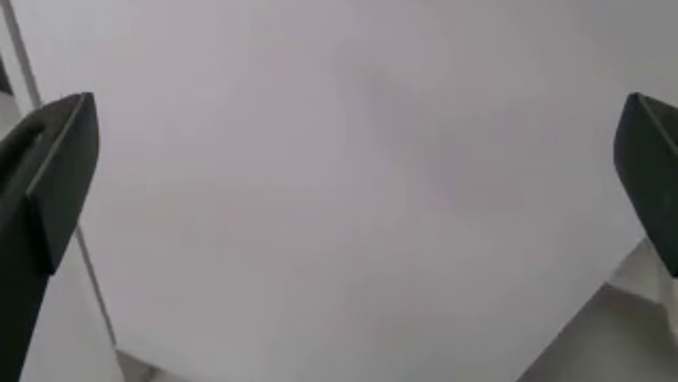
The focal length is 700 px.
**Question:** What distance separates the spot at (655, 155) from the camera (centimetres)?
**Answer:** ~12.0 centimetres

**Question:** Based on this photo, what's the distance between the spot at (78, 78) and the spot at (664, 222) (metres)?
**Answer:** ~0.270 metres

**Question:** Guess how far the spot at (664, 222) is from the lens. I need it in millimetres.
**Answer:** ~116 millimetres

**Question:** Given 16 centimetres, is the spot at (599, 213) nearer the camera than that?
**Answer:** No

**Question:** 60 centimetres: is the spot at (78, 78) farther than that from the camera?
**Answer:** No

